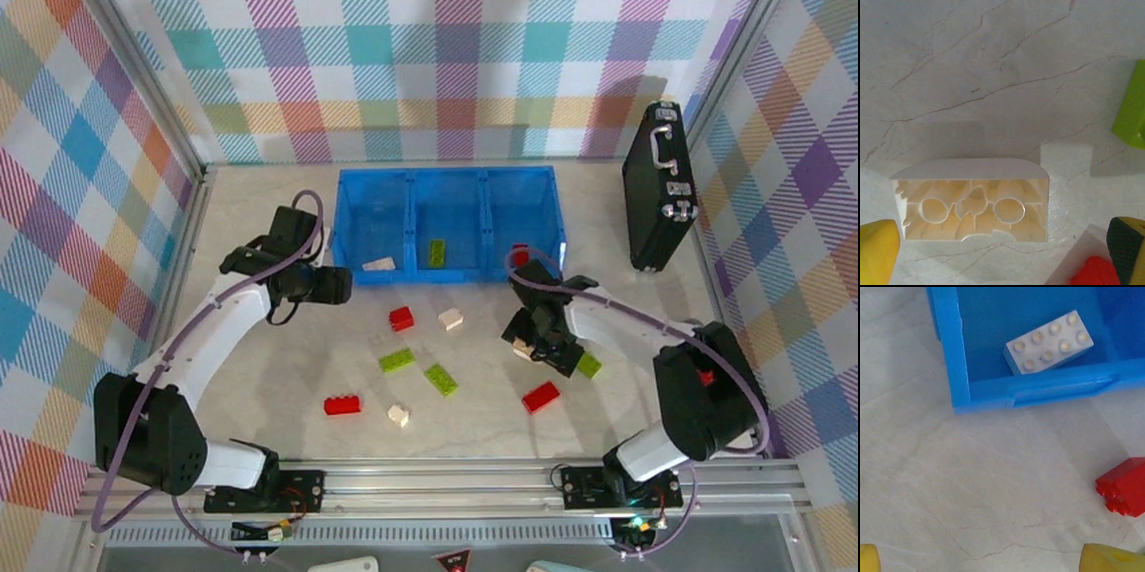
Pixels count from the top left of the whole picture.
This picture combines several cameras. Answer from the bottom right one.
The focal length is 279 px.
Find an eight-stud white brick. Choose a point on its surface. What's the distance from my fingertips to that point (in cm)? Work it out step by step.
Where the fingertips would meet: pixel (979, 559), depth ≈ 9.3 cm
Eight-stud white brick: pixel (1048, 342), depth ≈ 21.6 cm
Ahead = object depth - fingertip depth = 21.6 - 9.3 = 12.3 cm
Right of the fingertips ≈ 5.5 cm
Down from the fingertips ≈ -12.3 cm
Straight-line distance = √(ahead² + right² + down²) = √(12.3² + 5.5² + (-12.3)²) = 18.2 cm
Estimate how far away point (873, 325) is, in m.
0.234
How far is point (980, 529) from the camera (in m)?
0.231
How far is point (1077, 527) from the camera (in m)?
0.235
